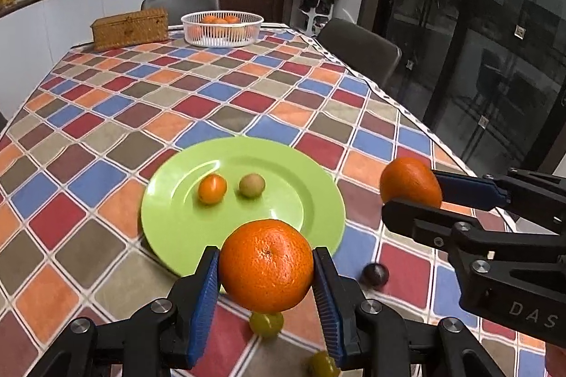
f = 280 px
Determine the physical width of the orange fruit at pixel (264, 260).
I'd put it at 0.036 metres.
Nearer to camera: the white basket, or the green plate?
The green plate, by the look of it.
The orange fruit at pixel (264, 260) and the wicker box at pixel (123, 30): which one is nearer to the camera?
The nearer one is the orange fruit.
